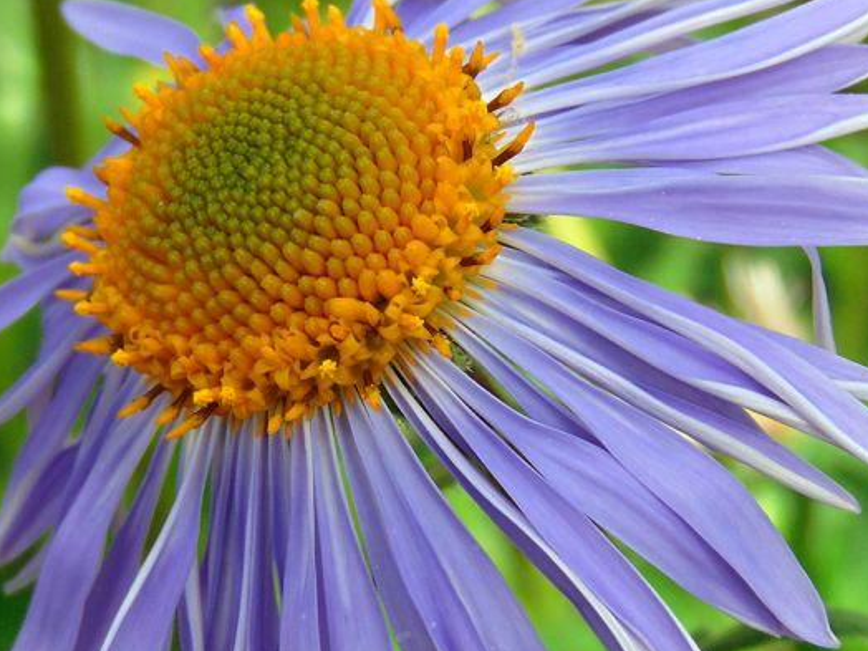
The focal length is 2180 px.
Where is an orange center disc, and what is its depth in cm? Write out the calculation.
Position in the image: (294, 214)
Edges: (111, 356), (486, 62)
Size in the image = √((486 − 111)² + (356 − 62)²) = 477 px
Physical size ≈ 1.8 cm
Depth = focal length × physical size / size in the image = 2180 × 1.8 / 477 = 8.2 cm
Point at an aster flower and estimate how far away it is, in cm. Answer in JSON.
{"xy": [449, 340], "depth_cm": 8.2}
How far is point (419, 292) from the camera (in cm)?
8.0
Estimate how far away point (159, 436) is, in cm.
8.7
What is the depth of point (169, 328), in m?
0.082
